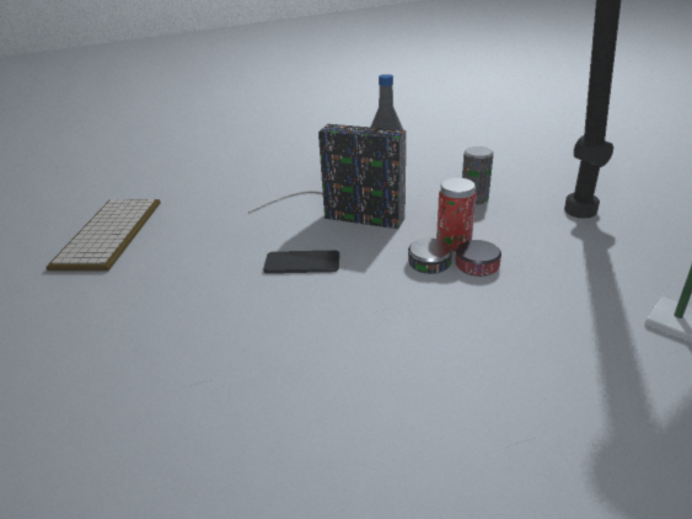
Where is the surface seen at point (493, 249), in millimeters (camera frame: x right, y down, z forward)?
(283, -20, 1042)

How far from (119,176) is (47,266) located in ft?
1.554

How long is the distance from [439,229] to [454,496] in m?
0.569

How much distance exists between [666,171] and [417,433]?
1.073 metres

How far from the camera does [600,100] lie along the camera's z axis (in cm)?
105.6

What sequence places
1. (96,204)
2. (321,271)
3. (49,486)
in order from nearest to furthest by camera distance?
(49,486)
(321,271)
(96,204)

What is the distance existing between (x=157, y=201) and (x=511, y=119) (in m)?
1.127

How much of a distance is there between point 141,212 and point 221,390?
633 millimetres

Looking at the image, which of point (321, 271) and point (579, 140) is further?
point (579, 140)

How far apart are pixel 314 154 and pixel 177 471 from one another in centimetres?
106.5

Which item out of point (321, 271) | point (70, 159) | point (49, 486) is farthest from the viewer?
point (70, 159)

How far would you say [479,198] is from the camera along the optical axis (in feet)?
4.131

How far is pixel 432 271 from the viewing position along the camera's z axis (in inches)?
40.70

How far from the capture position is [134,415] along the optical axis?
77.8 centimetres

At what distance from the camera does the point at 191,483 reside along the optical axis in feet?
2.230

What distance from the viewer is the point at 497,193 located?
1.317 metres

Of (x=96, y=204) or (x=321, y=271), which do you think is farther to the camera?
(x=96, y=204)

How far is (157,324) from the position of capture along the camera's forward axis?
951 millimetres

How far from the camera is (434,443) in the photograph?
0.714 meters

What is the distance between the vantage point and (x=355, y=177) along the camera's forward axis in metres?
1.162

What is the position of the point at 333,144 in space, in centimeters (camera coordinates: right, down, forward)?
(-2.5, -24.1, 113.9)

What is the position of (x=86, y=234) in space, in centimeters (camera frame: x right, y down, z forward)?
(-57.1, -5.6, 120.2)

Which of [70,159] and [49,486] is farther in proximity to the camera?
[70,159]
